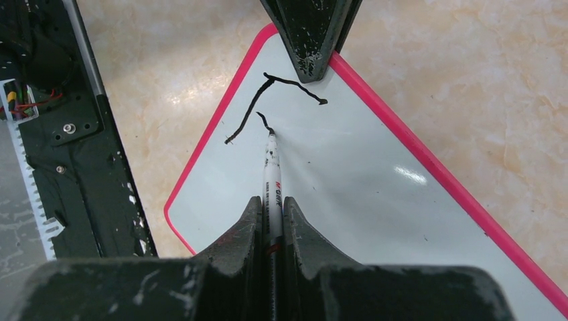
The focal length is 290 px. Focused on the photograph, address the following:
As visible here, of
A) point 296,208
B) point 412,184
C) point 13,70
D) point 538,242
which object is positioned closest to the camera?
point 296,208

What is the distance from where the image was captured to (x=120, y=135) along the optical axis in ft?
1.235

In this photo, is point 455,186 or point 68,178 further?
point 68,178

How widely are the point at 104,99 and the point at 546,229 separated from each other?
0.588 metres

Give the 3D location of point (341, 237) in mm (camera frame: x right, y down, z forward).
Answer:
(38, 50, 194)

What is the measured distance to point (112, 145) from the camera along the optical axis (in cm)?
37.4

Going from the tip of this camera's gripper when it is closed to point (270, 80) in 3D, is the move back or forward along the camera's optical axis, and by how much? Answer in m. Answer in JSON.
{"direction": "forward", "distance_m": 0.019}

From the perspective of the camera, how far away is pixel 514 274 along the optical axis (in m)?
0.138

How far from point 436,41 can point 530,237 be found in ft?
0.894

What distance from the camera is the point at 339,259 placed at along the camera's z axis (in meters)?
0.071

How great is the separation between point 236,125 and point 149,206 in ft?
0.759

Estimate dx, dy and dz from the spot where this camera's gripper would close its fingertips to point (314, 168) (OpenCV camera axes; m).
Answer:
(0.023, -0.017, 0.030)

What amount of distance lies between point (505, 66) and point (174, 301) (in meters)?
0.473

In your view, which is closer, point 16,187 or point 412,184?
point 412,184

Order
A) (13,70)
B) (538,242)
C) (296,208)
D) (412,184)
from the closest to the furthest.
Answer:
(296,208) → (412,184) → (13,70) → (538,242)

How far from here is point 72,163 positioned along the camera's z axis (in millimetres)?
369

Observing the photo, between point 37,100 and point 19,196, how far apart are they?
12.6 cm

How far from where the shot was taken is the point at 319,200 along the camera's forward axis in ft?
0.619

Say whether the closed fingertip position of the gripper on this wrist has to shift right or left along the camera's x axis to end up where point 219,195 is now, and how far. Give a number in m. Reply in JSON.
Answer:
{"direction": "left", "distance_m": 0.053}

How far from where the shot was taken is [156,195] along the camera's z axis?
0.369 m

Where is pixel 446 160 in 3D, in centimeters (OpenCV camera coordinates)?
(20.4, -0.2, 36.3)

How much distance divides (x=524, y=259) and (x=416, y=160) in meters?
0.066

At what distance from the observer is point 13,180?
14.52 inches

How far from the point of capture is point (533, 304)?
0.140 metres

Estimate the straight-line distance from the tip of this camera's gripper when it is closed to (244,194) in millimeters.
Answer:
87

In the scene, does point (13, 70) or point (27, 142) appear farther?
point (27, 142)

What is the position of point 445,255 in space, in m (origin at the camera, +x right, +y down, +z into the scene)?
(0.087, 0.050, 0.155)
